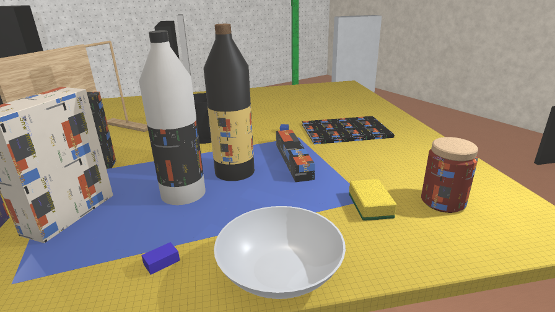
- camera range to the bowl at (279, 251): 55.9 centimetres
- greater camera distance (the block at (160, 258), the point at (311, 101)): the point at (311, 101)
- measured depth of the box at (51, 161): 58.7 centimetres
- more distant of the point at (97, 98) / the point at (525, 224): the point at (97, 98)
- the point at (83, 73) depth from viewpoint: 91.6 centimetres
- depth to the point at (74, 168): 63.1 centimetres
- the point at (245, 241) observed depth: 55.8 centimetres
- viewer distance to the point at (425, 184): 65.9 centimetres
